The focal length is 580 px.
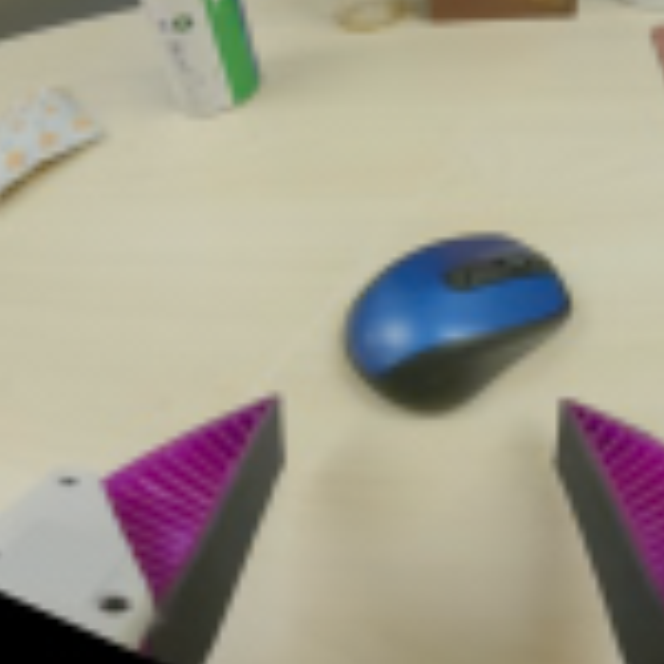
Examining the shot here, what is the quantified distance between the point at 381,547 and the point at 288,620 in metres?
0.044

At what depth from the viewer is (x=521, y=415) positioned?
21.5cm

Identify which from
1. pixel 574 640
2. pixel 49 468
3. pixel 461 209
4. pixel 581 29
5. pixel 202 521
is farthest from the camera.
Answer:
pixel 581 29

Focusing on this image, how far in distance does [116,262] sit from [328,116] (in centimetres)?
15.9

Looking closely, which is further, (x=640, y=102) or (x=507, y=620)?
(x=640, y=102)

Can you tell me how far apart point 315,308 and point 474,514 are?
0.382 feet

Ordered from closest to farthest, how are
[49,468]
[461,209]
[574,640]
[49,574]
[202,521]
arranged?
[49,574] → [202,521] → [574,640] → [49,468] → [461,209]

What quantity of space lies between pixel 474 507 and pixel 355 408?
62 millimetres

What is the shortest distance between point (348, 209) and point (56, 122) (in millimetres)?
243

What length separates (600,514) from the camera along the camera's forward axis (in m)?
0.112

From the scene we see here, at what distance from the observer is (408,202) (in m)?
0.291

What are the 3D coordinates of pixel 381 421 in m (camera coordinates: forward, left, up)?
(0.227, -0.019, -0.036)

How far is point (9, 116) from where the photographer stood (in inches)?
15.34

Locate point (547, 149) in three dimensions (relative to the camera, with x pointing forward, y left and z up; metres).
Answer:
(0.292, -0.118, 0.098)

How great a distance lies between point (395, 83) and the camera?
354 mm

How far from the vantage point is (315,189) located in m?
0.309

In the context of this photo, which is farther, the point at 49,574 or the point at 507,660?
the point at 507,660

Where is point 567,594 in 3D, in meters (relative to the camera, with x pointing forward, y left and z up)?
(0.173, -0.074, -0.095)

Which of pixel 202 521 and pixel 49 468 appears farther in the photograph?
pixel 49 468

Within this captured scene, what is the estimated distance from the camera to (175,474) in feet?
0.406

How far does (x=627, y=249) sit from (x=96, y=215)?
299 millimetres

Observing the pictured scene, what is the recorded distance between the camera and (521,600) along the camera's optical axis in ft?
0.578

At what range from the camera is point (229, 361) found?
0.256 metres
